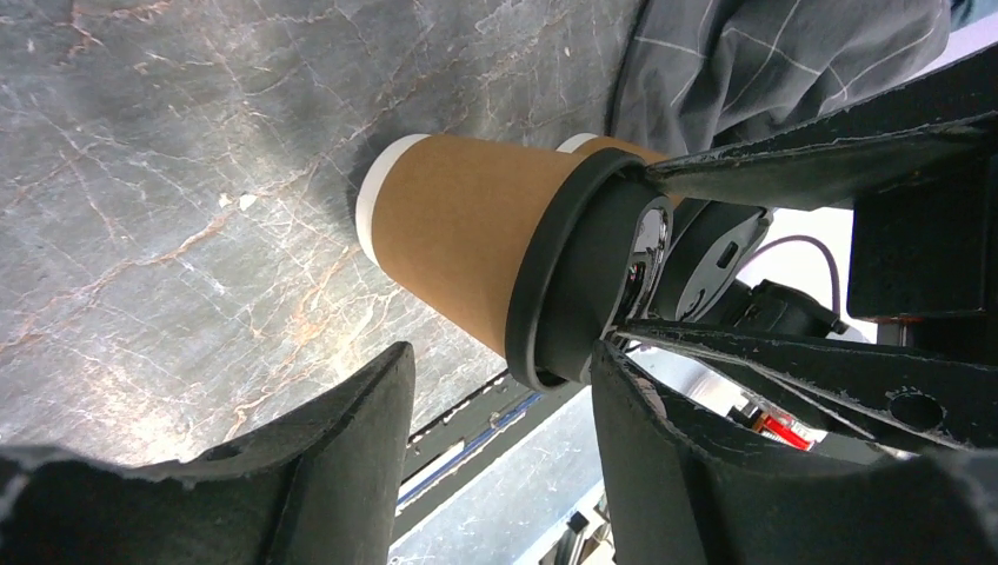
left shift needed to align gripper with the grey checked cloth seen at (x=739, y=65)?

nope

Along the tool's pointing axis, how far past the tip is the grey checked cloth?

around 22.8cm

